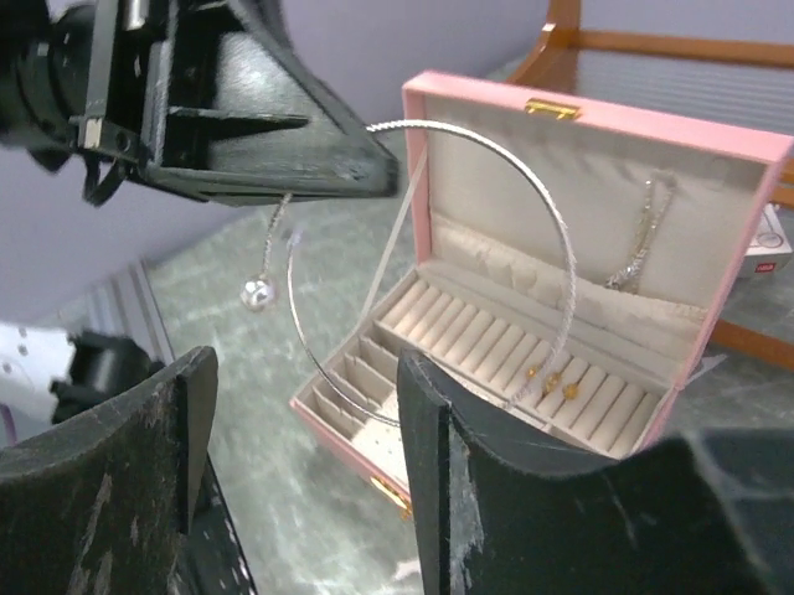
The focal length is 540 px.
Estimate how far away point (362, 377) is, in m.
0.458
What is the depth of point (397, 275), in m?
0.601
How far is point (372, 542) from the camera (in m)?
0.436
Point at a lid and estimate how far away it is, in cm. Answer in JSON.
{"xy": [597, 148], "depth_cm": 32.8}
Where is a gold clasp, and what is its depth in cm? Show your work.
Position in the image: (563, 112)
Endpoints: (527, 105), (579, 115)
Apparent size = sqrt((579 - 527)**2 + (115 - 105)**2) = 53 px
Actual size ~ 3.1 cm
Distance from the camera = focal length * actual size / apparent size = 540 * 3.1 / 53 = 31.6 cm
